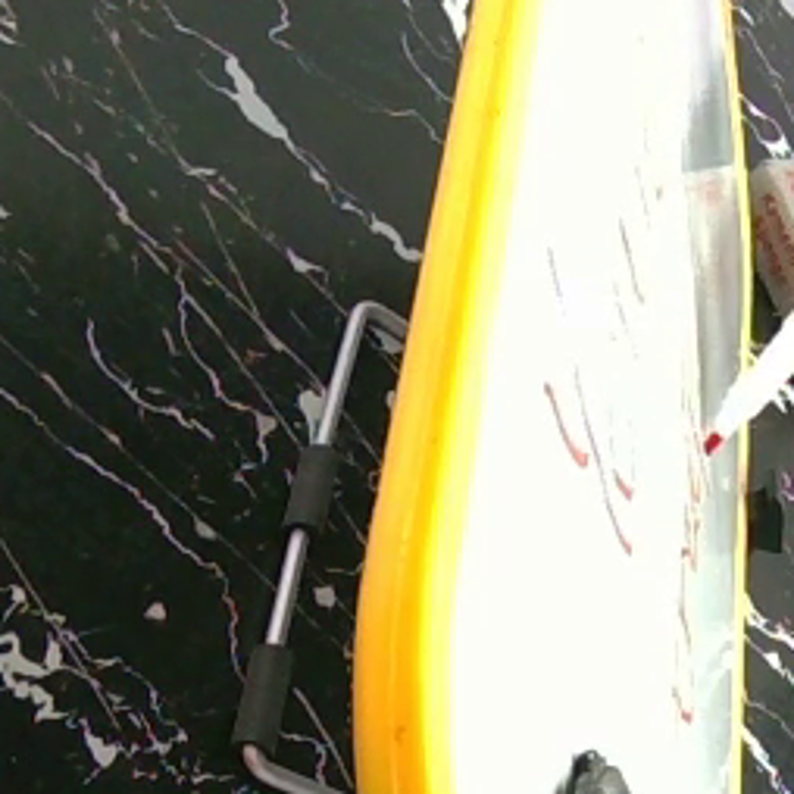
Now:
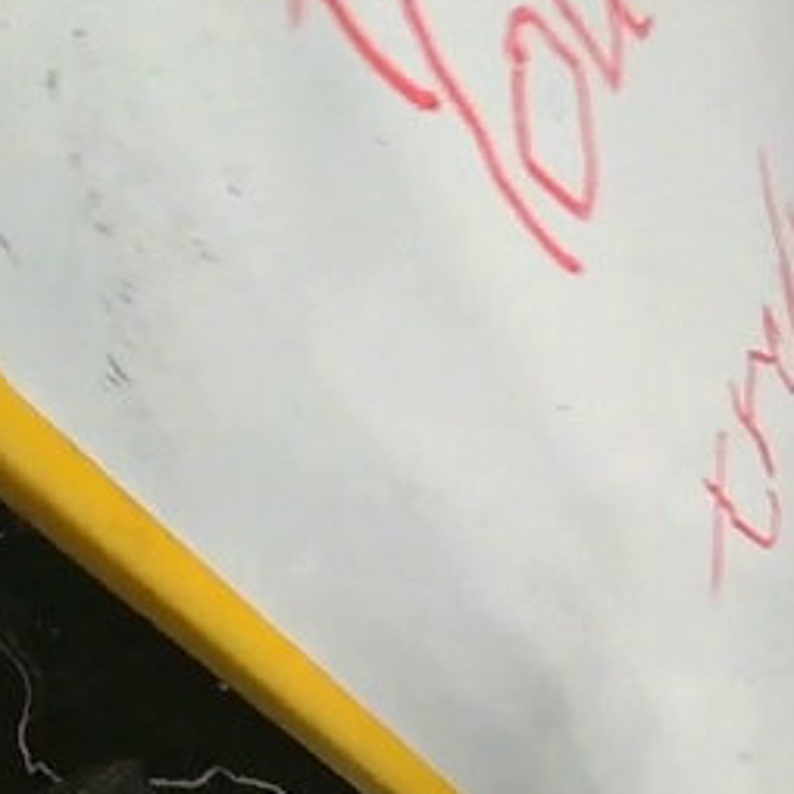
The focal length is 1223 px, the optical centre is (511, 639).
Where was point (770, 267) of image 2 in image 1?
[690, 466]
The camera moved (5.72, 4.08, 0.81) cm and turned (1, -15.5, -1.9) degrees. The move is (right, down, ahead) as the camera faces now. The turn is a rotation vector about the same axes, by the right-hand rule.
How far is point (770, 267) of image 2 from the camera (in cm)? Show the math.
In image 1: (690, 466)
Lens distortion: small
With the camera's turn undone = (690, 466) rotated by (-1, 15.5, 1.9) degrees = (1056, 487)
Disparity in x = 1056 − 770 = 286 px
Pixels from centre = 1056 − 511 = 545 px
Depth = (focal length × move right − pixels from centre × move ahead) ÷ disparity = (1223 × 5.72 − 545 × 0.81) ÷ 286 = (6995.56 − 441.45) ÷ 286 = 6554.11 ÷ 286 = 22.9 cm
